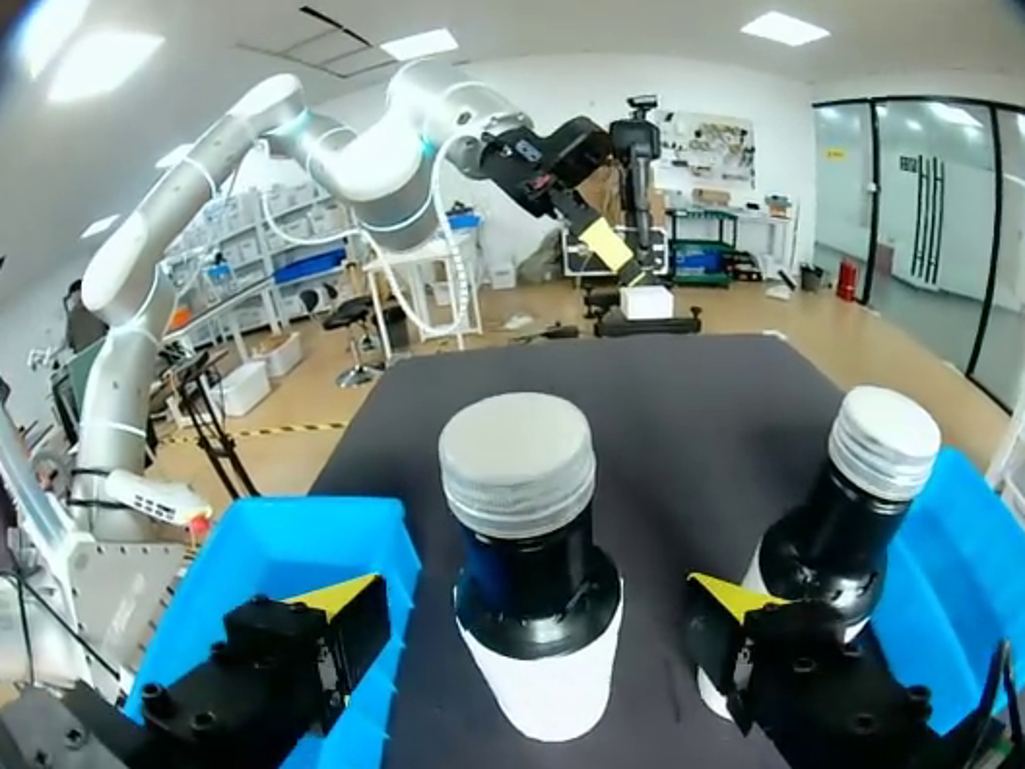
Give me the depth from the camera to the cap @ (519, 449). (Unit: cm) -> The cap @ (519, 449) appears at a camera distance of 9.7 centimetres.
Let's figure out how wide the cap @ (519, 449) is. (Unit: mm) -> The span of the cap @ (519, 449) from edge to edge is 36 millimetres.
